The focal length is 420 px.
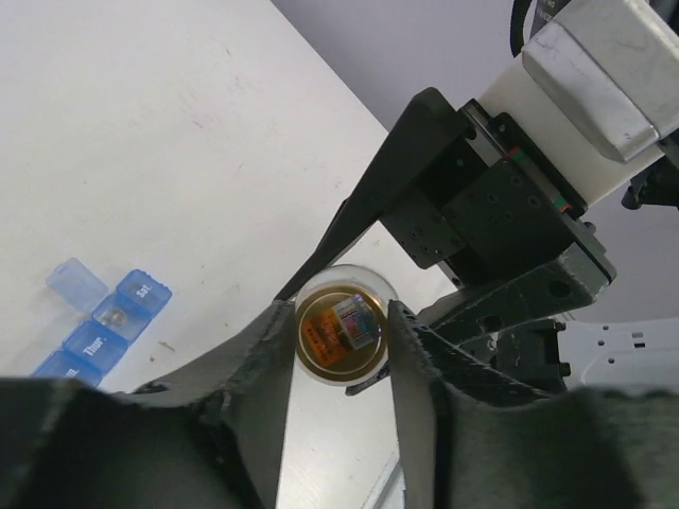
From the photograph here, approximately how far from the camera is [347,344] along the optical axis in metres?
0.152

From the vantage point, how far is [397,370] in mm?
114

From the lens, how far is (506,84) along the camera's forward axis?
0.496 feet

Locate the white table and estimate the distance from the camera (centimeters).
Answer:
(159, 127), 45.6 centimeters

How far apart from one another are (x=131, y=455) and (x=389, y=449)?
43.2 centimetres

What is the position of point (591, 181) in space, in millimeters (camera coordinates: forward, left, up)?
(150, -92, 28)

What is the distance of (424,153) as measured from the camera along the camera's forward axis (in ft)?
0.524

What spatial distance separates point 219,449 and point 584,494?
0.047m

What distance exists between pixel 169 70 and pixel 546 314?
1.667 feet

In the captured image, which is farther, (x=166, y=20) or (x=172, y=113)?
(x=166, y=20)

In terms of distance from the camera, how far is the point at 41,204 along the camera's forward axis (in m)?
0.358

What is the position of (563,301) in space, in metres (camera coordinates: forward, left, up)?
(0.154, -0.083, -0.016)

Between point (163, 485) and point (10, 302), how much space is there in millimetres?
352

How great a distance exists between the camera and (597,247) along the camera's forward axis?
15.7cm

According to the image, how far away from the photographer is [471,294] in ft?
0.596

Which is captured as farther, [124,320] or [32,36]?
[32,36]

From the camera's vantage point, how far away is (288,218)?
0.493m

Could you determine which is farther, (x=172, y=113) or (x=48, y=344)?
(x=172, y=113)
